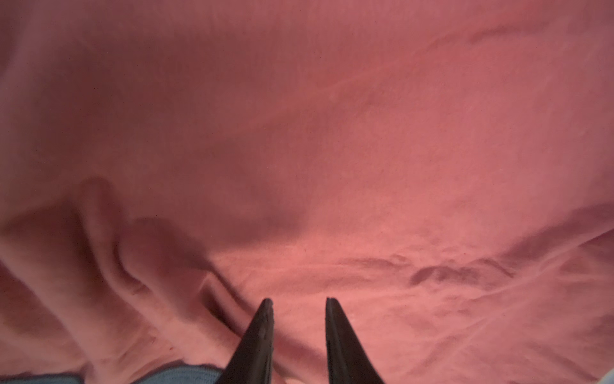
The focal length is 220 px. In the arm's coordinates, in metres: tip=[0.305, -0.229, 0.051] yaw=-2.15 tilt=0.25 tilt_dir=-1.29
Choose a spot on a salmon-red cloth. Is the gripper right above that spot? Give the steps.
Salmon-red cloth: pixel (369, 152)
Where the gripper would land: (290, 265)
Error right in the picture ≈ 0.042 m
Error up in the picture ≈ 0.061 m
Picture right, in the arm's axes = (cos(yaw), sin(yaw)) = (cos(-2.15), sin(-2.15)) = (-0.547, -0.837)
Picture up, in the arm's axes = (-sin(yaw), cos(yaw)) = (0.837, -0.547)
Move = error right × picture right + error up × picture up = 0.042 × (-0.547, -0.837) + 0.061 × (0.837, -0.547) = (0.028, -0.069) m
New position = tip + move = (0.305, -0.229) + (0.028, -0.069) = (0.333, -0.298) m
Distance to move = √(0.028² + (-0.069)²) = 0.074 m
Lined up (within 0.02 m)? 0.074 ≥ 0.02, so no
